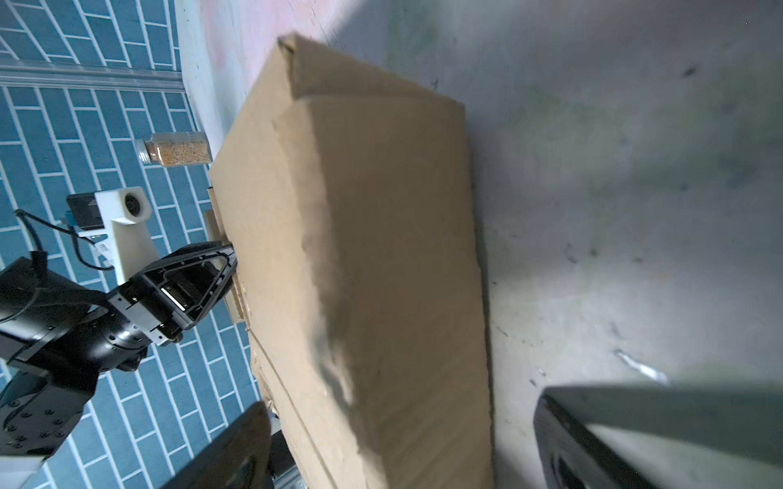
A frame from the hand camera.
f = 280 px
What left/right and up/down correction puts the cardboard box at x=341, y=179 dead ahead of the jaws? Roughly is fine. Answer: Left 11 millimeters; up 74 millimeters
How far is the cardboard box at x=341, y=179 from me, looking through this camera? Roughly is fine. Answer: 61 millimeters
